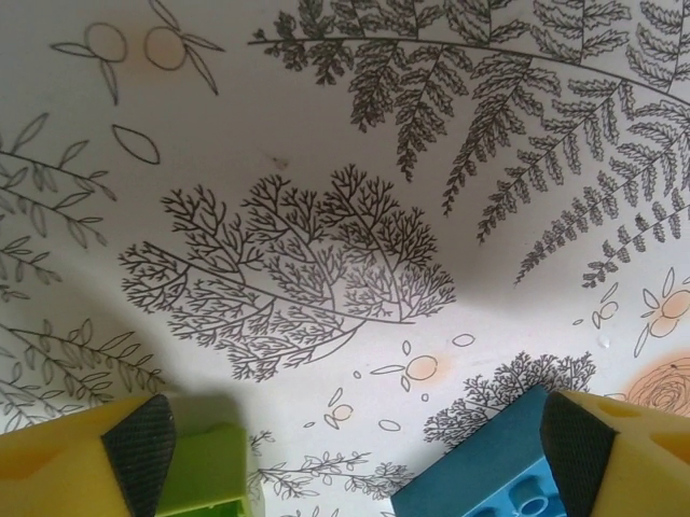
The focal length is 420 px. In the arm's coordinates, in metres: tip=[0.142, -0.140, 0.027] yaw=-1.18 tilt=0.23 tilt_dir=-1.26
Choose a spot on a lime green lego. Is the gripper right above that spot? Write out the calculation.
Lime green lego: at (205, 485)
Where the gripper would land: (339, 359)
Gap right in the picture ≈ -0.034 m
Gap up in the picture ≈ -0.013 m
Picture right, in the arm's axes = (cos(yaw), sin(yaw)) = (cos(-1.18), sin(-1.18)) = (0.381, -0.925)
Picture up, in the arm's axes = (-sin(yaw), cos(yaw)) = (0.925, 0.381)
Move = gap right × picture right + gap up × picture up = -0.034 × (0.381, -0.925) + (-0.013) × (0.925, 0.381) = (-0.025, 0.026) m
Goal = tip + move = (0.142, -0.140) + (-0.025, 0.026) = (0.117, -0.114) m
Length of the move = √((-0.025)² + 0.026²) = 0.036 m
Lined up (within 0.02 m)? 0.036 ≥ 0.02, so no
